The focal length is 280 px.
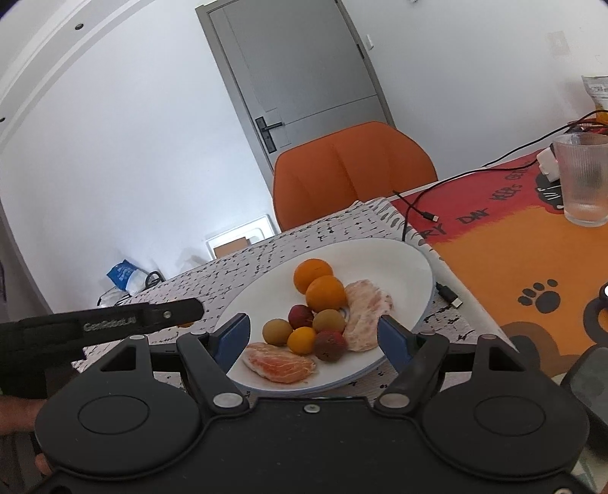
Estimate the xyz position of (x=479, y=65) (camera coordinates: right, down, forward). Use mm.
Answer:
(509, -566, 611)

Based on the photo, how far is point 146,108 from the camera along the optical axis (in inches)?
57.41

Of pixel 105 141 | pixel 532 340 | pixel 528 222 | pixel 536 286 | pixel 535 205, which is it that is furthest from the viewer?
pixel 105 141

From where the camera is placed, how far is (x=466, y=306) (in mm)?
200

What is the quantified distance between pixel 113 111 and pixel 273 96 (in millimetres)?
1149

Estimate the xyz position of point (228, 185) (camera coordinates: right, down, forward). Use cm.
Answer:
(-52.5, -41.1, 170.0)

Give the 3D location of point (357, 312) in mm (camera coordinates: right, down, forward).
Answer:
(37, 51, 233)

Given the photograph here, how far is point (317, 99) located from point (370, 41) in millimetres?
492

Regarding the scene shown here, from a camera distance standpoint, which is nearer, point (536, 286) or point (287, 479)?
point (287, 479)

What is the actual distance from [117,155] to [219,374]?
211.0cm

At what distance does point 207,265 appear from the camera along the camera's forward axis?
0.586 meters

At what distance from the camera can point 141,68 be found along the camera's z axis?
1341 millimetres

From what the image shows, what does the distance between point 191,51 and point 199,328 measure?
1802 millimetres

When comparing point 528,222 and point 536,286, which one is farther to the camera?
point 528,222

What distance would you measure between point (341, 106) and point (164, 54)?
123.0 cm

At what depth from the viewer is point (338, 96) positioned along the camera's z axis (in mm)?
1527

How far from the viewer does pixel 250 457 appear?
40mm

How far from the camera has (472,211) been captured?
0.364 meters

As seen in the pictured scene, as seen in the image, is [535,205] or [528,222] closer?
[528,222]

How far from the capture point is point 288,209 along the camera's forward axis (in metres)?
0.740

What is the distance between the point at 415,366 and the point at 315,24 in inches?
75.10

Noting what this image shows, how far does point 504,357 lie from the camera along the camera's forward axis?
2.73 inches

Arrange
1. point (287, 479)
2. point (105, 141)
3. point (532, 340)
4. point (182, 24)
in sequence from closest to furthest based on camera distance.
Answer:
point (287, 479) → point (532, 340) → point (182, 24) → point (105, 141)
